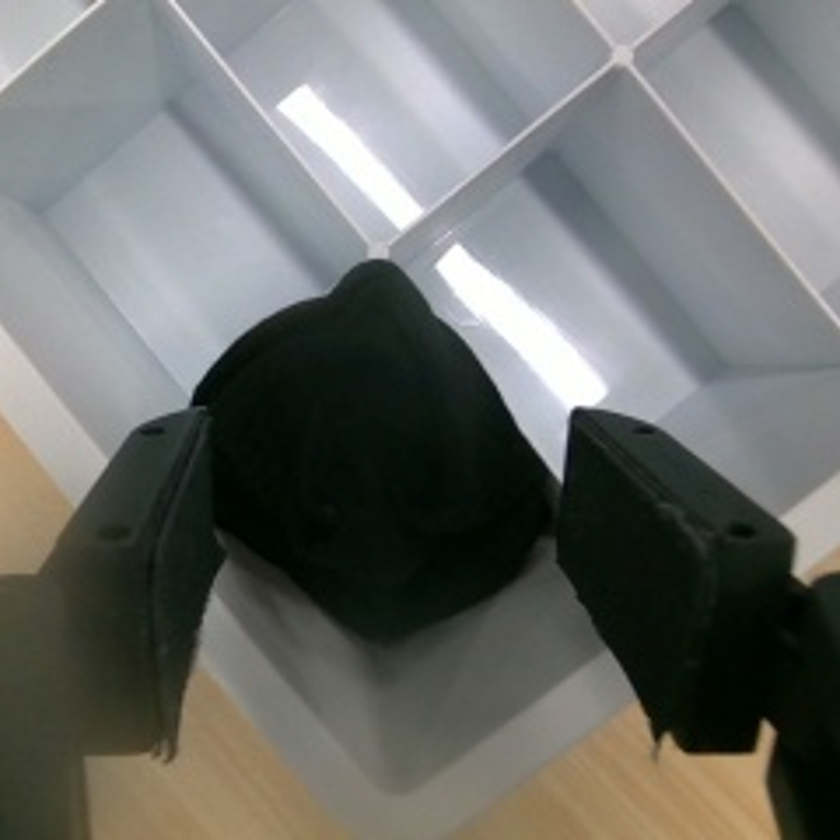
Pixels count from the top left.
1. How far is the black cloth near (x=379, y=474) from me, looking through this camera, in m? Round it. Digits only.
0.14
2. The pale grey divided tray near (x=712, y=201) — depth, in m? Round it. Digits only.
0.15
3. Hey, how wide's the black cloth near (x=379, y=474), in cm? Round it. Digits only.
5
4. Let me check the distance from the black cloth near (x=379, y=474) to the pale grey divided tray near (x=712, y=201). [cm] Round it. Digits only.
9
